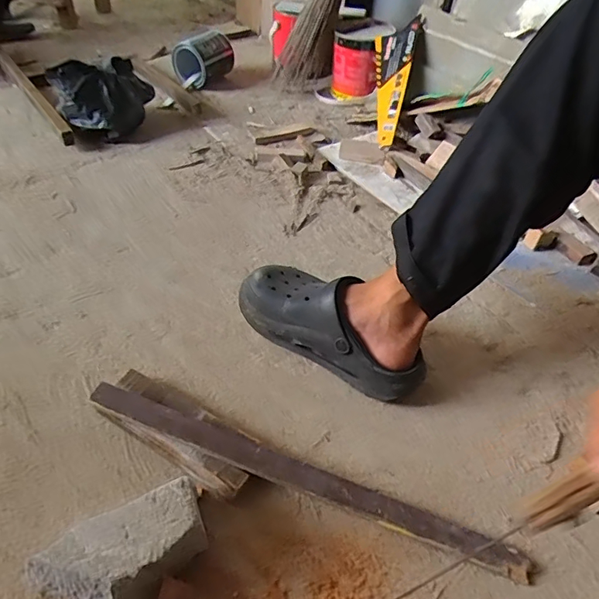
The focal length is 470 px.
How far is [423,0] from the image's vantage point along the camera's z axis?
1.150 metres

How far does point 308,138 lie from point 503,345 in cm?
65.0

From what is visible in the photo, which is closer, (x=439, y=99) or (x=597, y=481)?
(x=597, y=481)

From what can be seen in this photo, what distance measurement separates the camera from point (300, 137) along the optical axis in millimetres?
1068

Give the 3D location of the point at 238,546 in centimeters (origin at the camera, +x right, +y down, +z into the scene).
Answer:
(-6.2, 25.2, 48.1)

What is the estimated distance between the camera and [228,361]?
2.115 ft

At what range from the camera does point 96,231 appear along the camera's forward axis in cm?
79.8

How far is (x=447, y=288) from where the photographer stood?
557mm

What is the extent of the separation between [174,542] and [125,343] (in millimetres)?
301

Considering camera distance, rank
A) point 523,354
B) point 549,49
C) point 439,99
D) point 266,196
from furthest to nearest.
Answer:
1. point 439,99
2. point 266,196
3. point 523,354
4. point 549,49

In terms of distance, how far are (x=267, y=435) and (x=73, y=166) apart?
698mm

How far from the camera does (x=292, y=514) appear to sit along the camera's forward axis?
1.676 ft

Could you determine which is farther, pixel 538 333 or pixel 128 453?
pixel 538 333

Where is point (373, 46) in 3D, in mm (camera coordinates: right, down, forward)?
(179, -614, 1142)

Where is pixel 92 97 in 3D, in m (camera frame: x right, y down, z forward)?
(-0.408, -0.399, 0.929)

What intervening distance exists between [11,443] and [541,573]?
595mm

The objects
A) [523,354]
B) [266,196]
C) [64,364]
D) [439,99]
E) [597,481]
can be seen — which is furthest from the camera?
[439,99]

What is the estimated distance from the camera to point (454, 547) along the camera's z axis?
484mm

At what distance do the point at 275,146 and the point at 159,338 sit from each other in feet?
1.816

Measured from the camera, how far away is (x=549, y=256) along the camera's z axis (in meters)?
0.828

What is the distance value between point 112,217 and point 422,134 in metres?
0.648

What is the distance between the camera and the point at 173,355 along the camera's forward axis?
642 mm

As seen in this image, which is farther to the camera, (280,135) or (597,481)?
(280,135)
